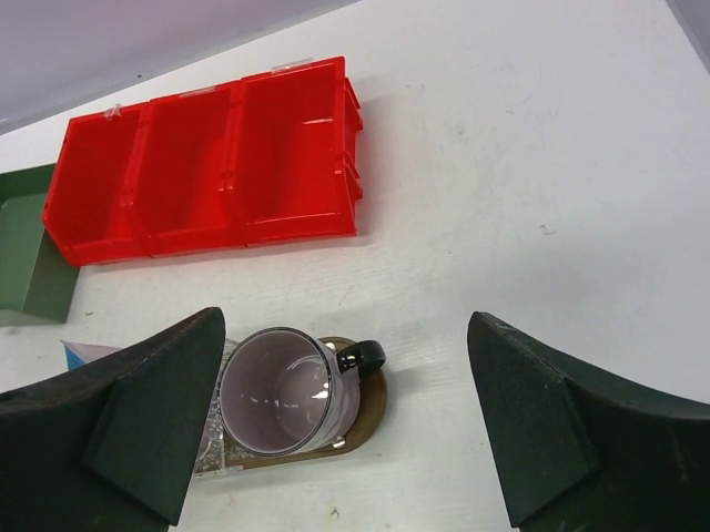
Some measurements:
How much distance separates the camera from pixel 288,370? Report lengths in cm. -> 37.6 cm
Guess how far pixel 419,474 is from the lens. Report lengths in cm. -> 36.2 cm
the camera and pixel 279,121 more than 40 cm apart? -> yep
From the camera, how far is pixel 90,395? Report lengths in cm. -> 7.5 cm
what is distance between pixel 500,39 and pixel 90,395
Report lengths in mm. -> 540 mm
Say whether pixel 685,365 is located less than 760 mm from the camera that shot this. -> yep
